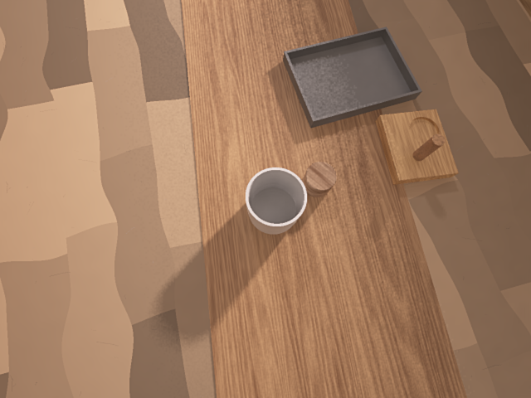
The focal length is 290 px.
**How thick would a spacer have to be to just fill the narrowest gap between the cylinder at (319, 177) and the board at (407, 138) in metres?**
About 0.075 m

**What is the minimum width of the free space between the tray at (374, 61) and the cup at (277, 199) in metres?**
About 0.088 m

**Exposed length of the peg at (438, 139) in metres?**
About 0.040 m

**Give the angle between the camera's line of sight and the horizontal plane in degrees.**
About 73°

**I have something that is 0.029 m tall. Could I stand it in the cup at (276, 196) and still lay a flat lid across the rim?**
Yes

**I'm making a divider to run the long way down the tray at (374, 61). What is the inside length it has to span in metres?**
About 0.143 m

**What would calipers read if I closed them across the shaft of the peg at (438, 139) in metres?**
About 0.014 m

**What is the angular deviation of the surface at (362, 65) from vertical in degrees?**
About 90°

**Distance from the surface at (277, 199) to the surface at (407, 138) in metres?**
About 0.176 m

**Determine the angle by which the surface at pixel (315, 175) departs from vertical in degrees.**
About 90°

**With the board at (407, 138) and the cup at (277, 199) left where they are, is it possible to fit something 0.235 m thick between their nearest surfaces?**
No

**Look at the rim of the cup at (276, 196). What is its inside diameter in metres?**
About 0.056 m

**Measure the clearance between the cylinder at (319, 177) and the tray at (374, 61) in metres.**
About 0.057 m

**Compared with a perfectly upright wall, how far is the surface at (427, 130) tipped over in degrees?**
About 90°

